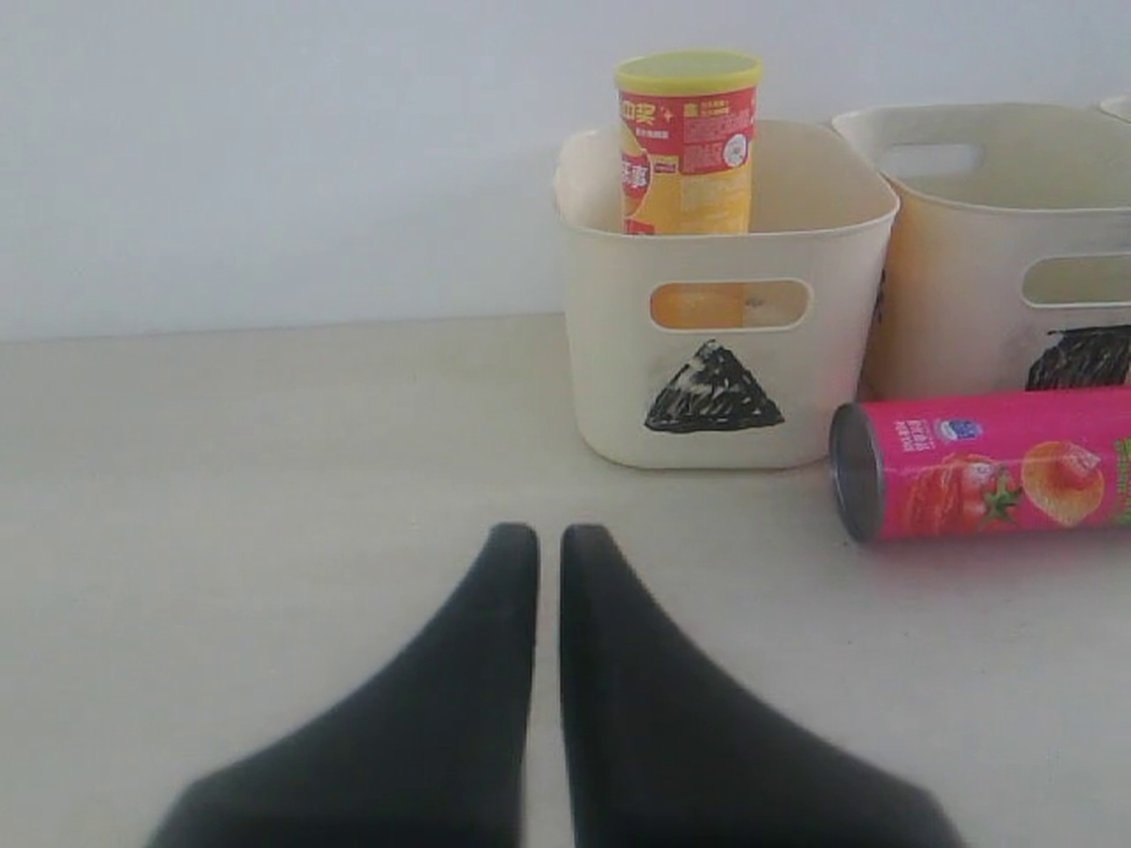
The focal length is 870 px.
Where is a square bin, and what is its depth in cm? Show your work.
Position in the image: (744, 393)
Edge pixels: (565, 306), (876, 288)
Size in the image = sqrt((876 - 565)^2 + (306 - 288)^2) = 312 px
Actual size: about 15.9 cm
Distance from the camera = focal length * actual size / size in the image = 870 * 15.9 / 312 = 44.3 cm
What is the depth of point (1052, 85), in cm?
62.8
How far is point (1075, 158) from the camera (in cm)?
59.3
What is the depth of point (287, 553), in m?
0.44
